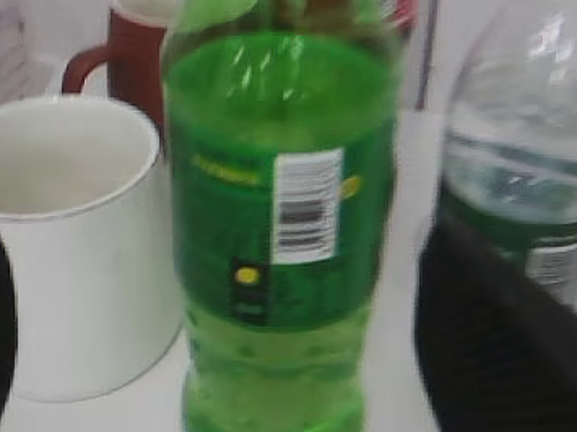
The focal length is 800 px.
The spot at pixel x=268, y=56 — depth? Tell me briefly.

The camera is 0.152 m from the spot at pixel x=268, y=56.

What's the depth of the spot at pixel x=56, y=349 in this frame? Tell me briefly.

I'd say 0.252 m.

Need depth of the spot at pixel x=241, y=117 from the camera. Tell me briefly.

That's 0.154 m.

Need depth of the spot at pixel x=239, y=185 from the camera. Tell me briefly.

Maybe 0.160 m.

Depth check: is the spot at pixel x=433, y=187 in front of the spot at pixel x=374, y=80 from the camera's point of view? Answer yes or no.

No.

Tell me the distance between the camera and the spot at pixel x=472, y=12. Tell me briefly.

I'd estimate 0.436 m.

